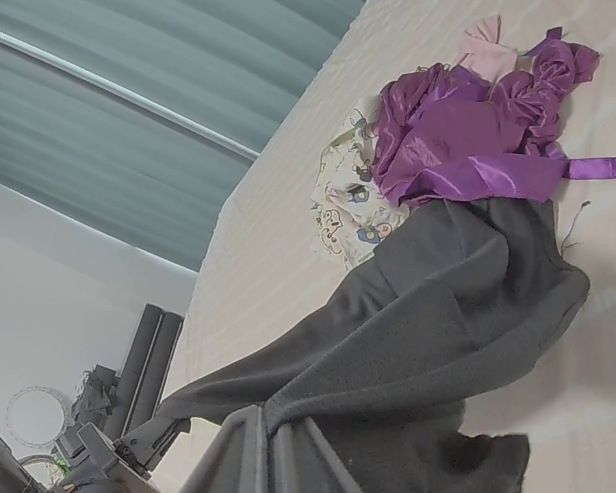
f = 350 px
By my estimate, the spot at pixel x=254, y=2 is 1.40 m from the camera.
In the real scene, the spot at pixel x=179, y=40 and the spot at pixel x=66, y=393 are separated by 2.74 m, point to point.
The depth of the spot at pixel x=55, y=46 is 1.51 m.
Between the spot at pixel x=120, y=49 and the spot at pixel x=66, y=393, the nearer to the camera turns out to be the spot at pixel x=120, y=49.
How much farther the spot at pixel x=270, y=130 is than the spot at pixel x=179, y=40 from the camera: 0.43 m.
Straight-line distance, the spot at pixel x=120, y=49 to the spot at pixel x=270, y=130: 0.96 m.
Measured from the camera, the spot at pixel x=538, y=483 is 0.22 m away.
